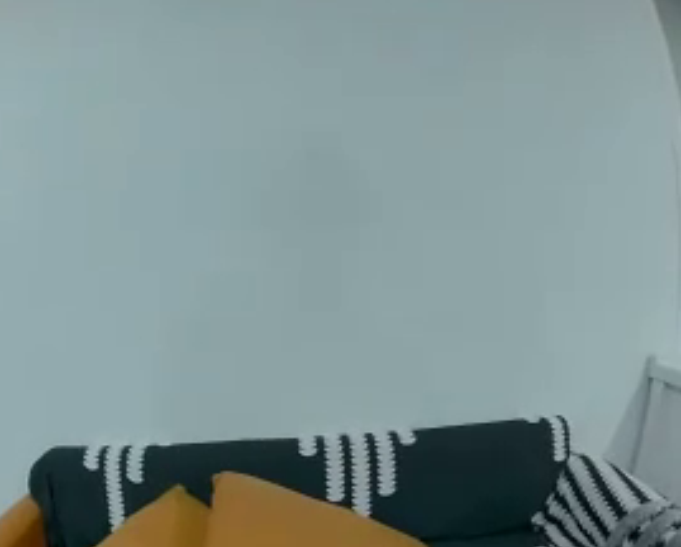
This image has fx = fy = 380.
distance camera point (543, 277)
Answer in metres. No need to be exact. Roughly 1.05 metres.
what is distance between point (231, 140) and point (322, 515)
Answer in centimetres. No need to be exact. Roughly 87 centimetres.
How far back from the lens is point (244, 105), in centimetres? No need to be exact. Roughly 93 centimetres.
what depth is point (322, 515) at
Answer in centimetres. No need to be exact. Roughly 62 centimetres.
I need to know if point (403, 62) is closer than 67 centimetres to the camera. No.
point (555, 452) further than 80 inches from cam No.
